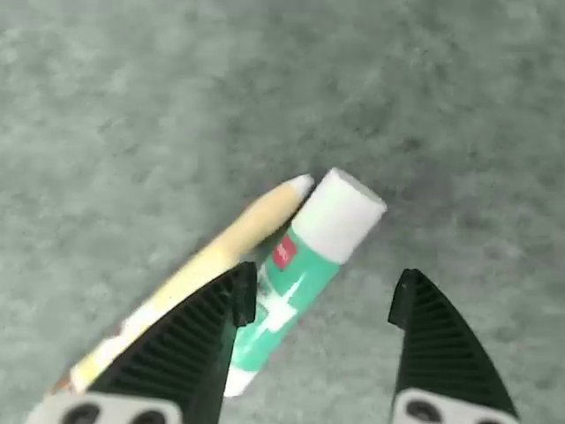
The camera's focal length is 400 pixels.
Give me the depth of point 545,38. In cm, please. around 11 cm
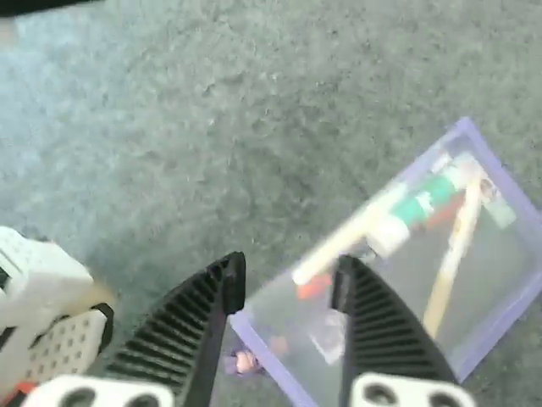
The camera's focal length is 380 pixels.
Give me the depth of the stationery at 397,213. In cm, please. around 28 cm
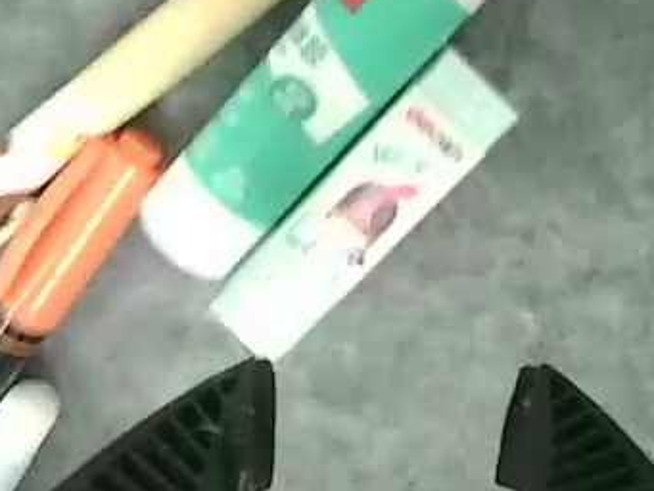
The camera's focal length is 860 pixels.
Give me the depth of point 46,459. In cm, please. around 19 cm
